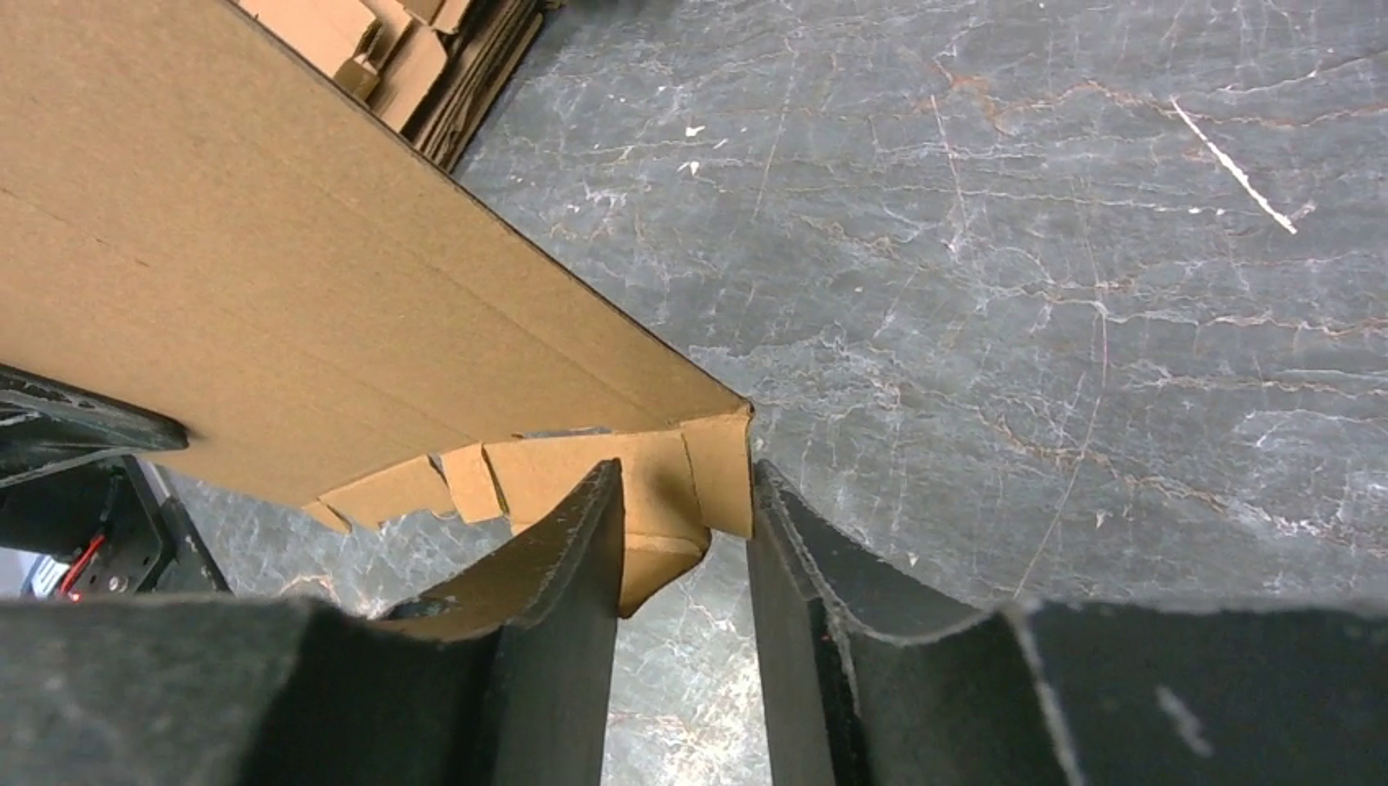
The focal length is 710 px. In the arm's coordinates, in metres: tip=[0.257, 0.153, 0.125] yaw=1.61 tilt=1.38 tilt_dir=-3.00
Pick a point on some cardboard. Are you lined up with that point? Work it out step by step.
Cardboard: pixel (262, 282)
Spot straight below the gripper: (693, 481)
Offset right in the picture ≈ -0.065 m
Offset up in the picture ≈ 0.032 m
Picture right, in the arm's axes = (cos(yaw), sin(yaw)) = (cos(1.61), sin(1.61)) = (-0.039, 0.999)
Picture up, in the arm's axes = (-sin(yaw), cos(yaw)) = (-0.999, -0.039)
Move = offset right × picture right + offset up × picture up = -0.065 × (-0.039, 0.999) + 0.032 × (-0.999, -0.039) = (-0.029, -0.066) m
Goal = tip + move = (0.257, 0.153) + (-0.029, -0.066) = (0.228, 0.087) m
Distance to move = √((-0.029)² + (-0.066)²) = 0.072 m
Lined up (within 0.02 m)? 0.072 ≥ 0.02, so no
